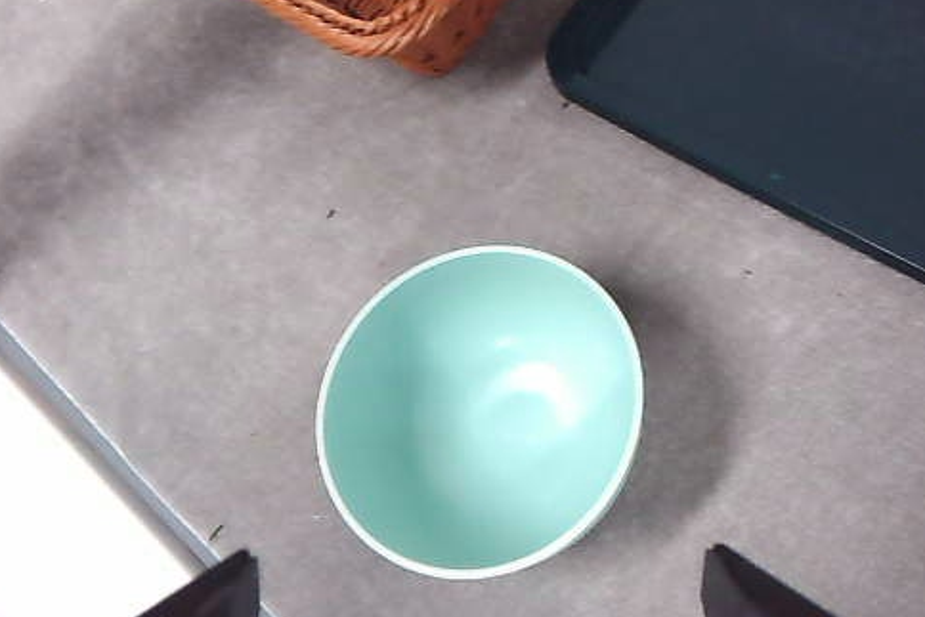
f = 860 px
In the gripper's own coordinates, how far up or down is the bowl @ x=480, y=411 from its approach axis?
Move the gripper 7.0 cm down.
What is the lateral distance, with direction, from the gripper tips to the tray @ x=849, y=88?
Just about 14.6 cm right.
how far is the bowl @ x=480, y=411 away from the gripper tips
About 22.7 cm from the bowl.
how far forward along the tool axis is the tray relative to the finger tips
Around 25.7 cm to go.
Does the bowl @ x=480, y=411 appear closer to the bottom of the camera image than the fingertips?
No.
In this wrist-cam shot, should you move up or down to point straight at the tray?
Direction: up.
